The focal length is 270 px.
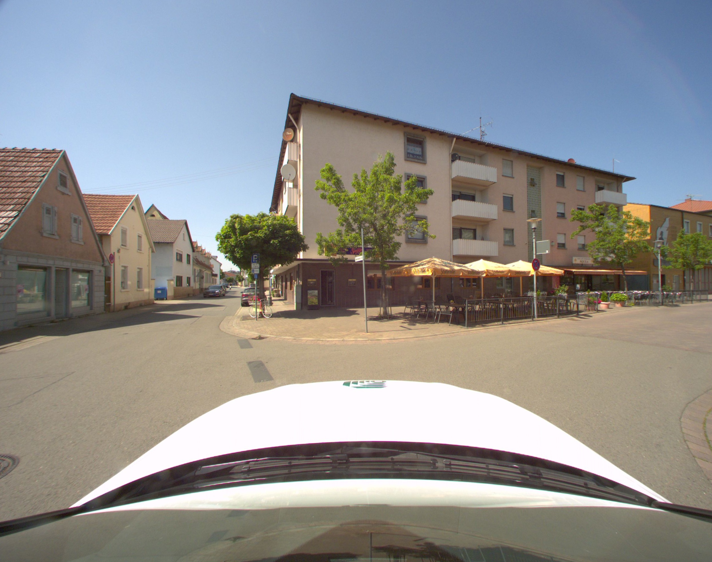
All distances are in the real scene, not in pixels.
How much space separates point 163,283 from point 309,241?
20833 millimetres

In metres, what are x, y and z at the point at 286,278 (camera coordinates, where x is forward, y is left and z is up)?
(25.25, 7.10, 0.10)

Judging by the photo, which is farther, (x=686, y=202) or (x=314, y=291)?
(x=686, y=202)

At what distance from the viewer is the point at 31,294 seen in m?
10.8

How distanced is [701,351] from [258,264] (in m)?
14.0

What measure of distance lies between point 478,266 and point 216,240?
485 inches

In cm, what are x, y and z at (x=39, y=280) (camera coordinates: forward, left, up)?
(1093, 1320, -6)

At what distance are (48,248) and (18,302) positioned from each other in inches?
100

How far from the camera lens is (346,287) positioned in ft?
54.5

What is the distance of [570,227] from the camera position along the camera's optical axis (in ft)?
80.5

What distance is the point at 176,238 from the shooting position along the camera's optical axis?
94.9 ft

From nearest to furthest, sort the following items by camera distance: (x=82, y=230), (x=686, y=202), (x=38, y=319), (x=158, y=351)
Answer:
(x=158, y=351)
(x=38, y=319)
(x=82, y=230)
(x=686, y=202)

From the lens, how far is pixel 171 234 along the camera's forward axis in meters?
28.4

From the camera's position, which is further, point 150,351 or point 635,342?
point 635,342

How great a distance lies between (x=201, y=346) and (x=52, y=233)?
10.4 m

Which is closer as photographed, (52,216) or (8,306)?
(8,306)

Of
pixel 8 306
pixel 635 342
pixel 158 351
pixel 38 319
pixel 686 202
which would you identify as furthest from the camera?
pixel 686 202

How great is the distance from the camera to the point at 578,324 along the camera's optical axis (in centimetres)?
1067

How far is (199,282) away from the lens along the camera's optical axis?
44.5 metres

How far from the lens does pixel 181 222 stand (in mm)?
30839

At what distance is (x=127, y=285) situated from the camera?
58.7ft

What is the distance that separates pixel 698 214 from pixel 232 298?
58035mm

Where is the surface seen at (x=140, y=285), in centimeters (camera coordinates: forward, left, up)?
(2006, 1659, -46)
